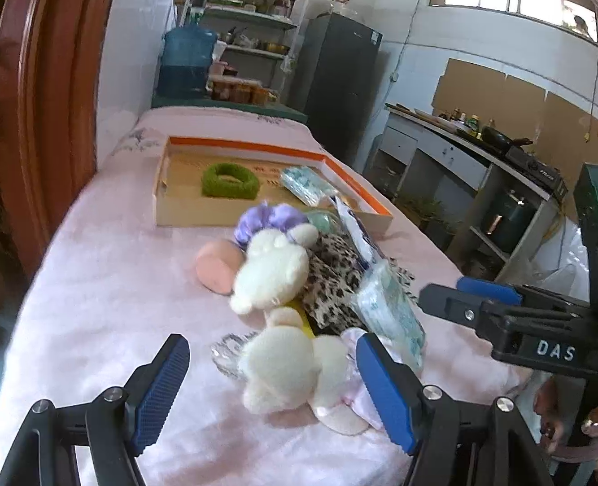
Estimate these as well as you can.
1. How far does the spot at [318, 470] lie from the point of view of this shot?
10.8 centimeters
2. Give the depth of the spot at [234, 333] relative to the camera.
17.5 centimeters
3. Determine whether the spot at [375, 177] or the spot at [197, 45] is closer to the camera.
The spot at [197, 45]
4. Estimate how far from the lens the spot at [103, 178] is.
31.1 centimeters
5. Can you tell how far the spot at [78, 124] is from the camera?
24.3 centimeters
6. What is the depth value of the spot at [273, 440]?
11.9 centimeters
